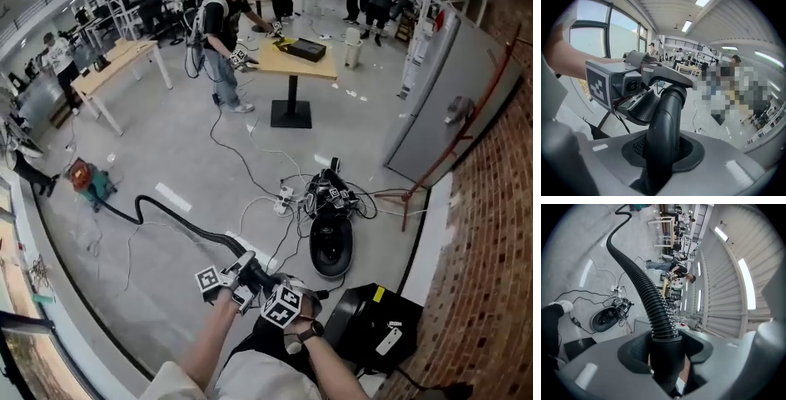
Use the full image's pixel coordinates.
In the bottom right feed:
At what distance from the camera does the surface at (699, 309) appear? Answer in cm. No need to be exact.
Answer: 283
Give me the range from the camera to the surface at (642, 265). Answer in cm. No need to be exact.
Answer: 141
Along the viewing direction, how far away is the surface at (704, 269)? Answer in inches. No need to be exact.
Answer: 110
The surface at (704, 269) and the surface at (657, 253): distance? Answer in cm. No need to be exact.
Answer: 283
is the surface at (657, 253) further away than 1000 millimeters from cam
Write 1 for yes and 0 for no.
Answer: 1
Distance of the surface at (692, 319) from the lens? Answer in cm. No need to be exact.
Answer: 366
